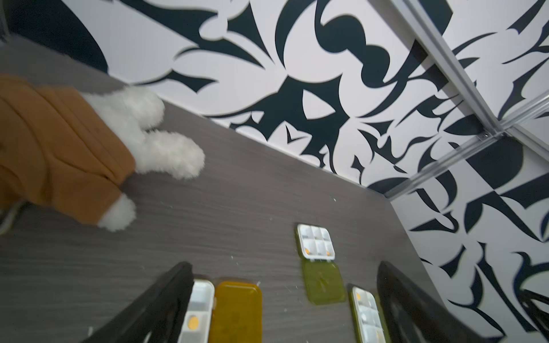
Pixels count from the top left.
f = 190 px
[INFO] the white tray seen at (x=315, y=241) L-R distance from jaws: 8.1 centimeters right
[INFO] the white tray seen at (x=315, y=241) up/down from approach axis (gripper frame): 23.9 centimeters down
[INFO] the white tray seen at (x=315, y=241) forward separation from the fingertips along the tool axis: 24.3 centimeters
